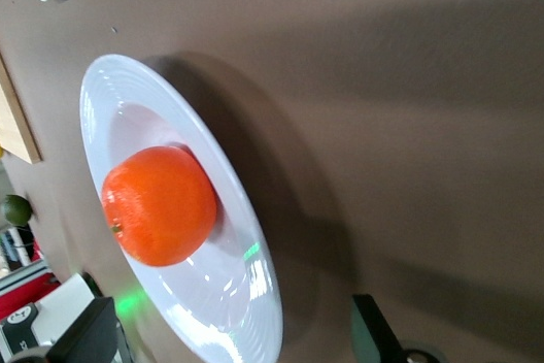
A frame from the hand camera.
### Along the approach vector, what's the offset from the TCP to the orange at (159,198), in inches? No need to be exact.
2 inches.

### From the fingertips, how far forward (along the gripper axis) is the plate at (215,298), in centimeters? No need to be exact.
10 centimeters.

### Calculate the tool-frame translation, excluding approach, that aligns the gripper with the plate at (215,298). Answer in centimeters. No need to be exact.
2 centimeters to the left, 5 centimeters down.

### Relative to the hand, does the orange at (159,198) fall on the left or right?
Left.

